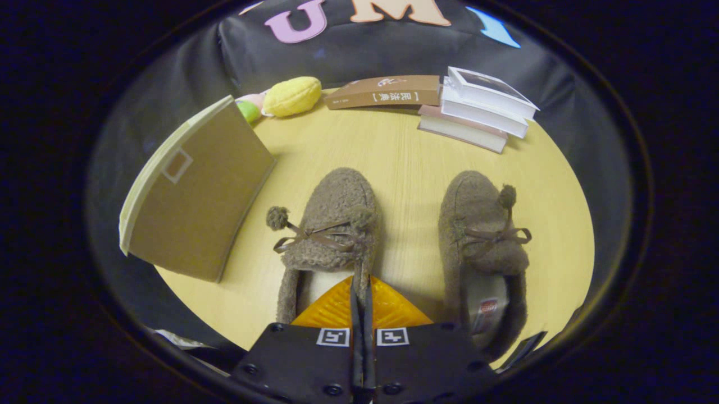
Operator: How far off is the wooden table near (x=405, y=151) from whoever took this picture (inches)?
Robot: Approx. 11.1 in.
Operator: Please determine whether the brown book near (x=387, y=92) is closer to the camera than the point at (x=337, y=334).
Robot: No.
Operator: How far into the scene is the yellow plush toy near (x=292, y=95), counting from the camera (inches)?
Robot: Approx. 13.6 in.
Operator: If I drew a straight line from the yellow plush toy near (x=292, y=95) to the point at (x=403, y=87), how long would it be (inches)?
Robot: Approx. 10.4 in.
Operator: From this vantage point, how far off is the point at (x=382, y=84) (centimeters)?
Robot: Approx. 34.0 cm.
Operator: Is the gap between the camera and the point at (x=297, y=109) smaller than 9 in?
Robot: No.
